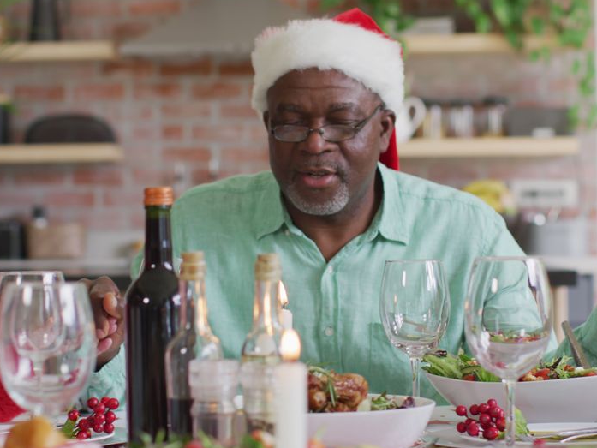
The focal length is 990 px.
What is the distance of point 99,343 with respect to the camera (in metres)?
1.17

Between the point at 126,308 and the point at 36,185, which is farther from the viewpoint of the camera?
the point at 36,185

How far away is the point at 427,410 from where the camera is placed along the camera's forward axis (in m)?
0.93

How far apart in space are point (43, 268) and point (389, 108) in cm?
239

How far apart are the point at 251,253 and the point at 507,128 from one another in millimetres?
2678

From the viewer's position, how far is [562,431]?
1.02m

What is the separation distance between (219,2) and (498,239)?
2.69 m

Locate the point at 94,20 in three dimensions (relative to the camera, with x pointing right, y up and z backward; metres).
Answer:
(-0.91, 0.90, -4.40)

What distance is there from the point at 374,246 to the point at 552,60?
2835mm

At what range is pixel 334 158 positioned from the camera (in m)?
1.63

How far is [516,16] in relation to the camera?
13.3 feet

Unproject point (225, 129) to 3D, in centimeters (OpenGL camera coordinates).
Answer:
(-32, 41, -435)

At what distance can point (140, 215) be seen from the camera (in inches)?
174

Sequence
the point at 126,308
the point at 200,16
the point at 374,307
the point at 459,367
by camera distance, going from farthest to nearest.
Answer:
the point at 200,16 > the point at 374,307 > the point at 459,367 > the point at 126,308

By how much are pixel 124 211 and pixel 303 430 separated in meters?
3.83

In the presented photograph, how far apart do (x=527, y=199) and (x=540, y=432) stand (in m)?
3.32

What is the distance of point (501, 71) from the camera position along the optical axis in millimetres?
4271

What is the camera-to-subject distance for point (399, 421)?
90 cm

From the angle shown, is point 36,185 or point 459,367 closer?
point 459,367

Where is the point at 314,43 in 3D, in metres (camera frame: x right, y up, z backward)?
(0.03, 0.31, -1.71)

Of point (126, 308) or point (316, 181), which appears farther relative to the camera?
point (316, 181)

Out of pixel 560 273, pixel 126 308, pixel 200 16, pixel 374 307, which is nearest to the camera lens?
pixel 126 308

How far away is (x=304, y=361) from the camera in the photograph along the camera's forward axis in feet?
5.16
